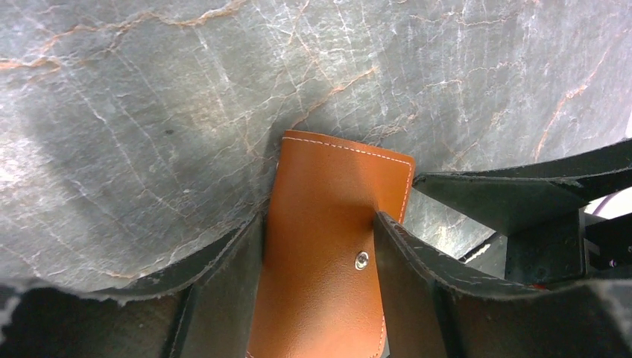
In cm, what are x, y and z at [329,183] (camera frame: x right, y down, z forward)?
(0.4, 0.2, 14.1)

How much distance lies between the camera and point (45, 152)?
10.0 cm

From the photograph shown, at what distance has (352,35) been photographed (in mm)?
155

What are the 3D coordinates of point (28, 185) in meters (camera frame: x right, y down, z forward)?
(-0.091, 0.002, 0.100)

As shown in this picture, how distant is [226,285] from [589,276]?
17.3 centimetres

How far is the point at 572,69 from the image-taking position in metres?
0.326

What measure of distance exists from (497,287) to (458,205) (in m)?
0.157

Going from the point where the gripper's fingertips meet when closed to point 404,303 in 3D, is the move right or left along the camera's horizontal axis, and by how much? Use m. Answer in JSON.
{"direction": "right", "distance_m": 0.026}

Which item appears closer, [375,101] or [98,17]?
[98,17]

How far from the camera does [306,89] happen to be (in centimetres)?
14.9

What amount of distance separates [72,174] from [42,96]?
25 millimetres

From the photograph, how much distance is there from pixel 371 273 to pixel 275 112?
0.086 metres

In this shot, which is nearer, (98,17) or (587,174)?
(98,17)

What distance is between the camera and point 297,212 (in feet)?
0.467

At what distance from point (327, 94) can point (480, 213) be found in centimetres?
13.3

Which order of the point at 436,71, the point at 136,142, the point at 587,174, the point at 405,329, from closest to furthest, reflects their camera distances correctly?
the point at 405,329 < the point at 136,142 < the point at 587,174 < the point at 436,71

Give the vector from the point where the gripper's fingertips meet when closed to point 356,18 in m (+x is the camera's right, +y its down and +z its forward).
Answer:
(0.019, -0.096, 0.005)

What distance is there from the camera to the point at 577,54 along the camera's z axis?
32.3 centimetres

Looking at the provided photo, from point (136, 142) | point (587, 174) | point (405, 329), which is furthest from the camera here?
point (587, 174)

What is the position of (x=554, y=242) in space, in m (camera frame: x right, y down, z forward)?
(0.135, 0.036, 0.185)

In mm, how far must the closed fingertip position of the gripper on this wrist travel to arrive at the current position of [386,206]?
33

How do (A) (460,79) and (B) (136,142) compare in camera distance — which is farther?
(A) (460,79)

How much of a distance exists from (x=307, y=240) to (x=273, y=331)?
45mm

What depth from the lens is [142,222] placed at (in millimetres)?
122

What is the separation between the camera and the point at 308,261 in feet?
0.469

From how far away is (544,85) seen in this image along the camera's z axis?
29.7 centimetres

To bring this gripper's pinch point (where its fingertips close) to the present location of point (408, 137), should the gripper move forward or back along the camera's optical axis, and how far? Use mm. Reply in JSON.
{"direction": "forward", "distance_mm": 52}
